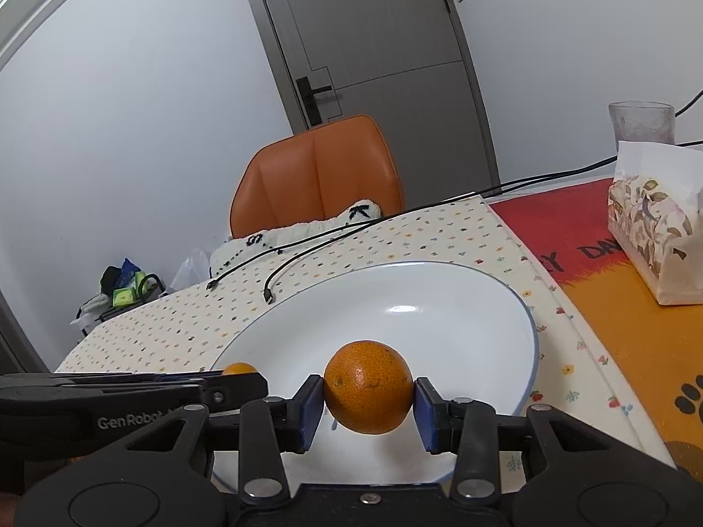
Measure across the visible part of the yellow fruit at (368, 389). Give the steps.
Real span ≈ 3.5 cm
Edge pixels: (368, 340), (368, 433)
Apparent span = 433 − 340 = 93 px
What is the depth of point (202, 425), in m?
0.078
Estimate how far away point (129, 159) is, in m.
1.498
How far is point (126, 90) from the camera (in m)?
1.320
